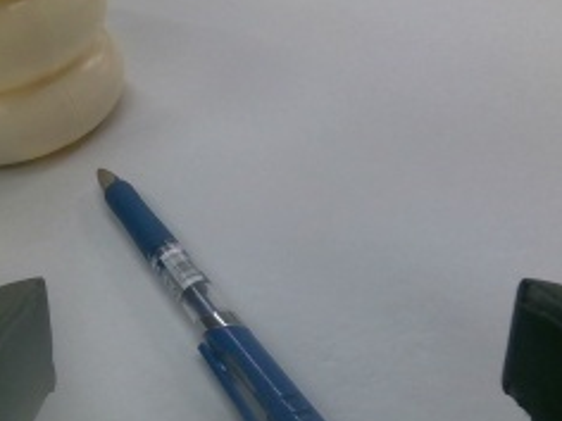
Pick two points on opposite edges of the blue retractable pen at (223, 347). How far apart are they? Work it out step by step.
Physical size ≈ 1.4 cm
Edges: (207, 362), (247, 328)
Apparent size = √((247 - 207)² + (362 - 328)²) = 52 px
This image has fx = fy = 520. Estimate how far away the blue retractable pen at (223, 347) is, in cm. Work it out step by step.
Depth = focal length × physical size / apparent size = 520 × 1.4 / 52 = 14.0 cm
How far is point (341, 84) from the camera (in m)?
0.241
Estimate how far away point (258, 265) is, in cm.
17.1
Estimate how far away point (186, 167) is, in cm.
20.8
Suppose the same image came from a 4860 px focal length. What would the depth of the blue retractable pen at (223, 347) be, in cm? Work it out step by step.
Depth = focal length × physical size / apparent size = 4860 × 1.4 / 52 = 130.8 cm
